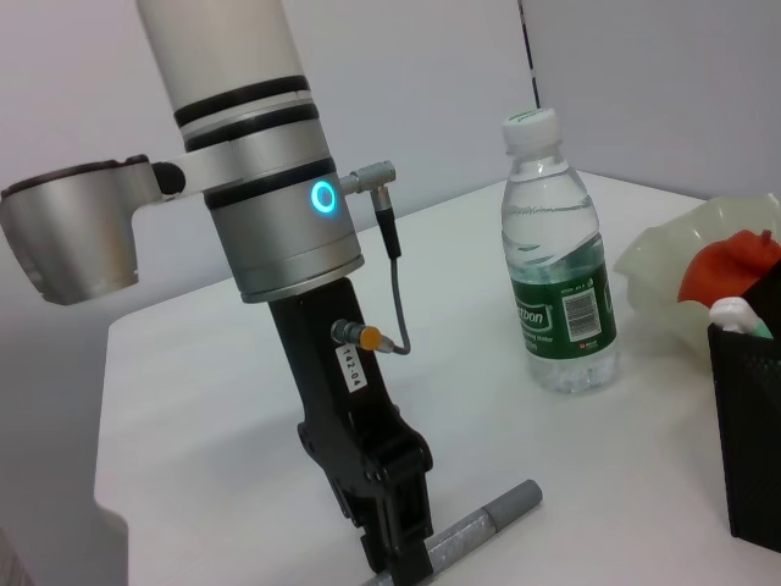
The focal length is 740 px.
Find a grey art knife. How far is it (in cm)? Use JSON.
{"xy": [485, 521], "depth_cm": 38.0}
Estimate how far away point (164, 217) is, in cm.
90.1
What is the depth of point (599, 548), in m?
0.357
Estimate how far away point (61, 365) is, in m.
0.907
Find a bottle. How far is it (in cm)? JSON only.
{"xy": [554, 280], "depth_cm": 44.8}
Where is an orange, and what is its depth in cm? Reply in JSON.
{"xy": [730, 263], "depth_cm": 47.7}
